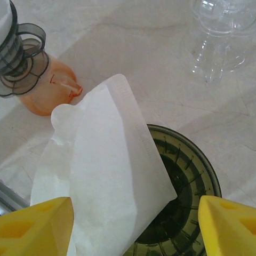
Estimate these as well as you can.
Please compare the orange cup seen at column 52, row 93 and the white paper coffee filter seen at column 107, row 176 and say which is nearer to the camera.
In this photo, of the orange cup seen at column 52, row 93 and the white paper coffee filter seen at column 107, row 176, the one closer to the camera is the white paper coffee filter.

Depth-wise, which is further back, point column 34, row 130 or the dark green ribbed plastic dripper seen at column 192, row 176?
Seen from the camera, of point column 34, row 130 and the dark green ribbed plastic dripper seen at column 192, row 176 the further one is point column 34, row 130.

Give me the depth of point column 184, row 140.
Measured from the camera, point column 184, row 140 is 15.0 cm away.

How far away does point column 188, row 115 sit from the point where this was shot?
Point column 188, row 115 appears at a camera distance of 32.5 cm.

depth check: point column 65, row 76 vs point column 128, row 19, which is farther
Comparing how far point column 65, row 76 and point column 128, row 19 are from the camera, the farther is point column 128, row 19.

What's the depth of point column 166, row 30 in this frame?
The range from the camera to point column 166, row 30 is 37.3 cm.

